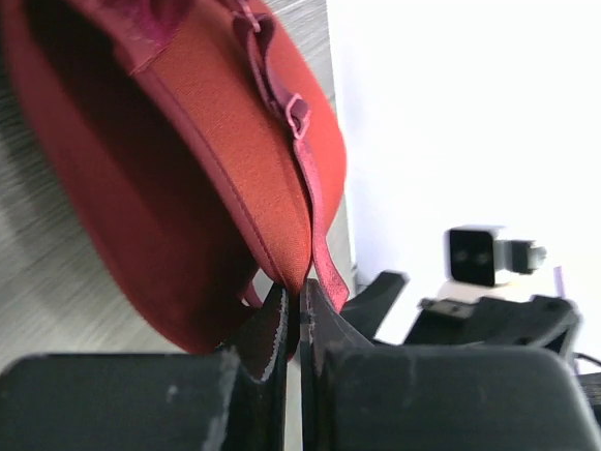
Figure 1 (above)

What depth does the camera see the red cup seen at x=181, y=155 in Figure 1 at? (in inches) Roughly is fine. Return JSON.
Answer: {"value_in": 5}
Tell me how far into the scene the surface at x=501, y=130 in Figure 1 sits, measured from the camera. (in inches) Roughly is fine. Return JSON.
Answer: {"value_in": 17}
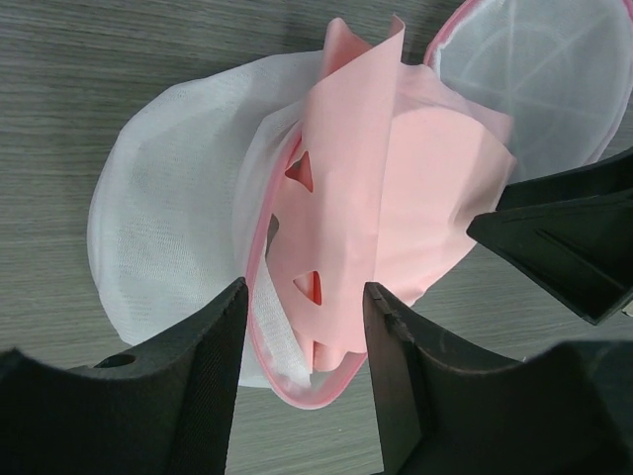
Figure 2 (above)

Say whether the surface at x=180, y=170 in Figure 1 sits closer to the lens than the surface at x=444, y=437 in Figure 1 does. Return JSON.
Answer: {"value": false}
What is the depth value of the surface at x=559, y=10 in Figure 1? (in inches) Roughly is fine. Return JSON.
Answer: {"value_in": 14}
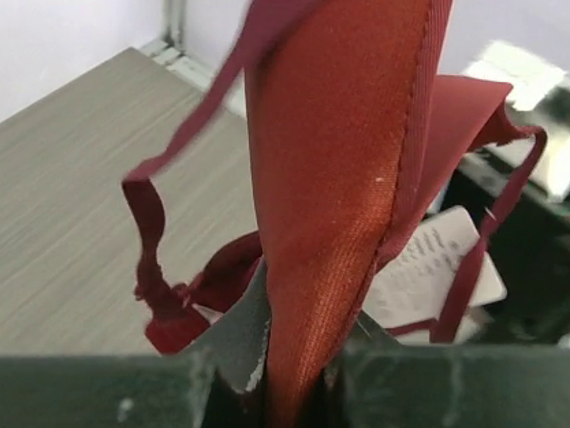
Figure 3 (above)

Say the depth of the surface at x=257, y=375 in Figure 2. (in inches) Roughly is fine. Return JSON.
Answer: {"value_in": 8}
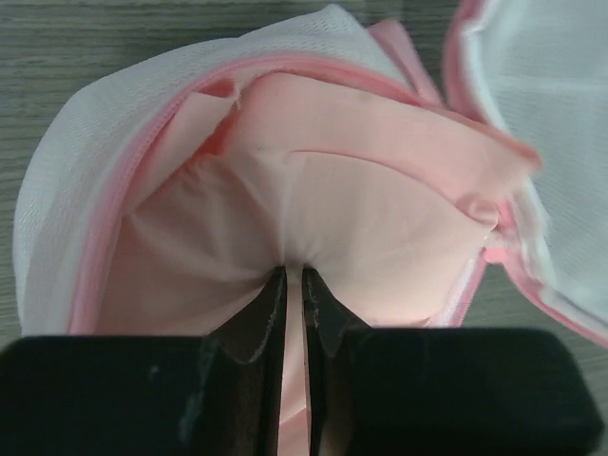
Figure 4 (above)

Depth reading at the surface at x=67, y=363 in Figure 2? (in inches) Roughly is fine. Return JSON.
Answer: {"value_in": 9}
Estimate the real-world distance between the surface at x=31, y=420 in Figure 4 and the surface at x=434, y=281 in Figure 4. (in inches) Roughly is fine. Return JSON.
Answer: {"value_in": 5}
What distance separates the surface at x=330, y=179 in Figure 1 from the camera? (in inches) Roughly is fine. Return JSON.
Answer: {"value_in": 6}
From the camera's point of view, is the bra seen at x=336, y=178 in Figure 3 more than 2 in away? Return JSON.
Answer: {"value": true}
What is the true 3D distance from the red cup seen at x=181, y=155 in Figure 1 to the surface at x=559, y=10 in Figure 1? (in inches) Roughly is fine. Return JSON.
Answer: {"value_in": 15}
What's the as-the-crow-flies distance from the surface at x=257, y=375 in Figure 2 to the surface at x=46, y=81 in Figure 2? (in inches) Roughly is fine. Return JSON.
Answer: {"value_in": 7}
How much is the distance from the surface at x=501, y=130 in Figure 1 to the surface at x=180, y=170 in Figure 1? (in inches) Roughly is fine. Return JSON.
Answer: {"value_in": 15}
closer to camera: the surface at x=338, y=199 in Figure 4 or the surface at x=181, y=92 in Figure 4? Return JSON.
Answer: {"value": "surface at x=181, y=92 in Figure 4"}
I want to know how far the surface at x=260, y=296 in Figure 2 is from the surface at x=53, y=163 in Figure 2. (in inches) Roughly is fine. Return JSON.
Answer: {"value_in": 5}
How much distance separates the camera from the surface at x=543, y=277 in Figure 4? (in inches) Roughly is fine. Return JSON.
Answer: {"value_in": 5}
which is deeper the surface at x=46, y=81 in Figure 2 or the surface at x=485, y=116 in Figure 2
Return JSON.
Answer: {"value": "surface at x=485, y=116 in Figure 2"}
